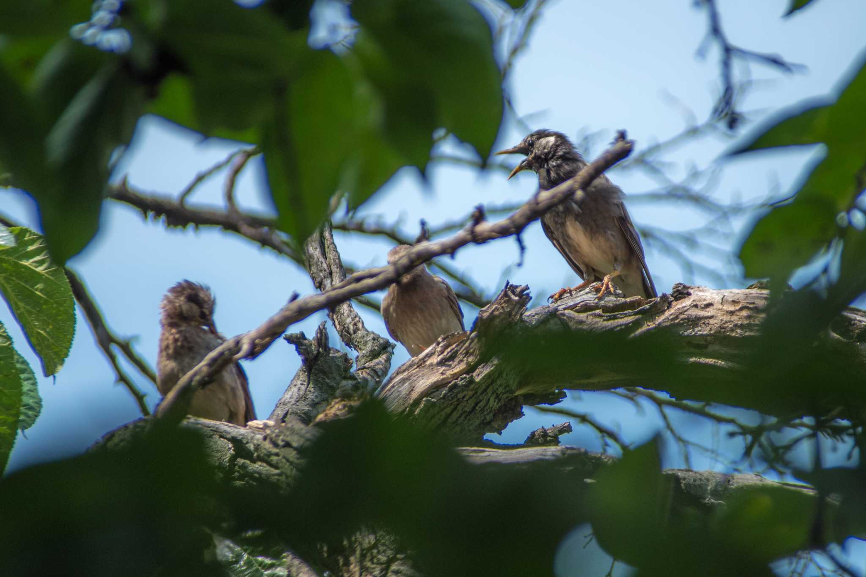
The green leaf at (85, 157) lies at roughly 18.7 in from the camera.
